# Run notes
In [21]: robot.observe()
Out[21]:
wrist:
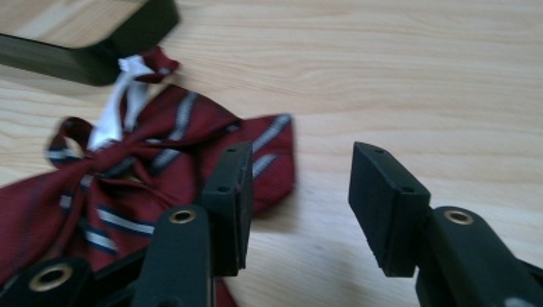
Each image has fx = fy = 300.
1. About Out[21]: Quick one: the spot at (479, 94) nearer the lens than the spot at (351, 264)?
No.
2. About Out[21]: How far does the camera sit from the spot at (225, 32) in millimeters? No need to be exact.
Roughly 229 mm.
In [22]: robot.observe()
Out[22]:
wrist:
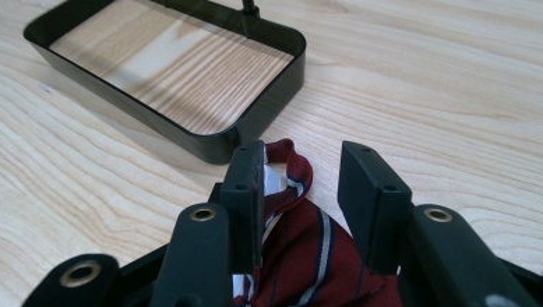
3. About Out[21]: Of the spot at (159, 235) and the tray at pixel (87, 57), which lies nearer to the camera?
The spot at (159, 235).
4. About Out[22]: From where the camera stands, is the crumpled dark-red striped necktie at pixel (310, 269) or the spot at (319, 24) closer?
The crumpled dark-red striped necktie at pixel (310, 269).
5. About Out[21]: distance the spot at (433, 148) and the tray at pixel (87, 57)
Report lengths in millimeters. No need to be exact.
Roughly 204 mm.
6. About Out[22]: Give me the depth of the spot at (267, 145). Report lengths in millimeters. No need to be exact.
Roughly 173 mm.
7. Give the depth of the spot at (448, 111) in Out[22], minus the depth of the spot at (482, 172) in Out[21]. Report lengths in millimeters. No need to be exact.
47 mm.
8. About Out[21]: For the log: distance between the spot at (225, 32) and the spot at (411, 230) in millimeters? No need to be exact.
Roughly 204 mm.
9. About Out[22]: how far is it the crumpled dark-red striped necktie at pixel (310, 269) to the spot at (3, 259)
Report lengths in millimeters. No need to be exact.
Roughly 163 mm.
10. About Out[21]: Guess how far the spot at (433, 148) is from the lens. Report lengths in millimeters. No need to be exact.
Roughly 149 mm.
